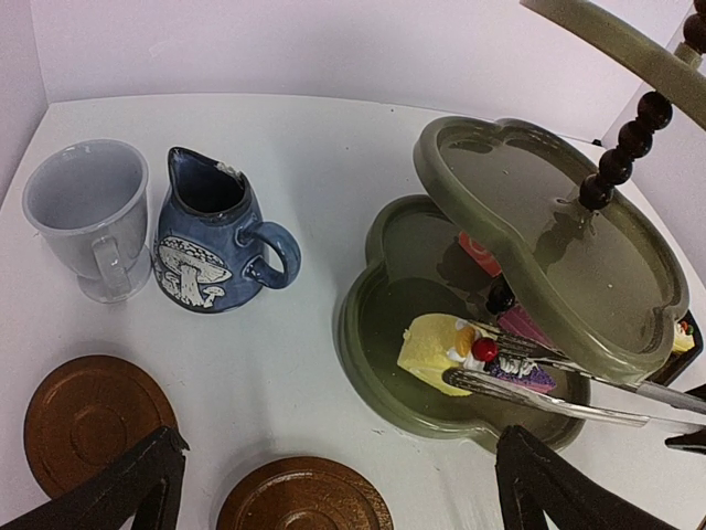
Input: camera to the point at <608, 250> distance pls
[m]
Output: Approximately 0.224 m
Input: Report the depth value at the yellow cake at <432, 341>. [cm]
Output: Approximately 24.3 cm
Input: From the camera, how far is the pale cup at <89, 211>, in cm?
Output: Approximately 23.6 cm
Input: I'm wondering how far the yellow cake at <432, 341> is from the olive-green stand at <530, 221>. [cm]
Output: Approximately 10.1 cm
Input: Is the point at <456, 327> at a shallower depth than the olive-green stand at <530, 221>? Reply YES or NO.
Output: NO
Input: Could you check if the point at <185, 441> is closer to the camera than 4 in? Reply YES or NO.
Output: NO
